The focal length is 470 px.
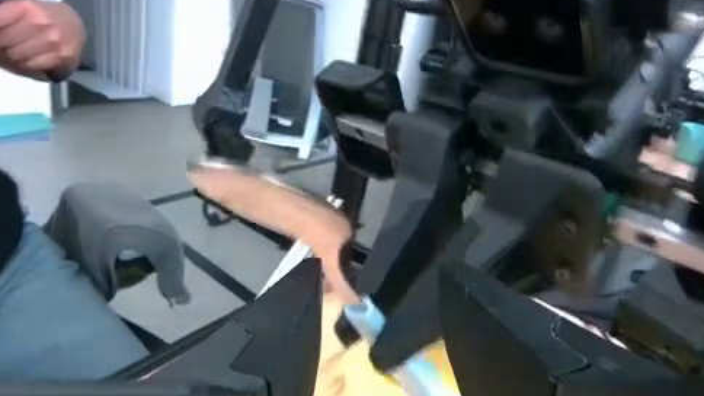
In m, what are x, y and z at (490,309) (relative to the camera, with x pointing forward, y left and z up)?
(0.081, -0.024, -0.019)

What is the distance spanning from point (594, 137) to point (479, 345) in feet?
0.321

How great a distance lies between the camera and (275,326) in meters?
0.071

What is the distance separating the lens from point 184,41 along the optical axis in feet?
11.196

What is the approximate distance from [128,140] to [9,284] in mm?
2559

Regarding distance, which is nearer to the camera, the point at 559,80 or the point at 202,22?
the point at 559,80

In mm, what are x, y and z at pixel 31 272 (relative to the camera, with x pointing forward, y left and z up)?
(703, 488, -114)

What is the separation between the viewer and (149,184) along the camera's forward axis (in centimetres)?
249.0

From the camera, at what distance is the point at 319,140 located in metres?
2.135

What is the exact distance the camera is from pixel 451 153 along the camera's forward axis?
16.3 centimetres

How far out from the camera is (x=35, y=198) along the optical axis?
213.2 cm

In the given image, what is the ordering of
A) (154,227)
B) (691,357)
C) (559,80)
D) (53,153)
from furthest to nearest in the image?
1. (53,153)
2. (154,227)
3. (691,357)
4. (559,80)

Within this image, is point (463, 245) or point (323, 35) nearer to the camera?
point (463, 245)

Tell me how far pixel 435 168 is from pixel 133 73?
3966 millimetres

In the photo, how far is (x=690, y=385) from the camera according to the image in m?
0.043

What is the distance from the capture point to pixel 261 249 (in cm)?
220.8

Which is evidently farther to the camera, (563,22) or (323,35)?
(323,35)

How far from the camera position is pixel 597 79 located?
0.482ft

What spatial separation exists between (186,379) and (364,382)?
1.229 feet

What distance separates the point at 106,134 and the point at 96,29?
109.4cm

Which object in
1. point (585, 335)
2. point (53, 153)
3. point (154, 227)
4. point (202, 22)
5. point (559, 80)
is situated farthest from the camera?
point (202, 22)

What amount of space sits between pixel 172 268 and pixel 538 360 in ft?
2.857

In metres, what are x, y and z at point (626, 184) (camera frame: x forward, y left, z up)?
(0.144, -0.084, 0.004)
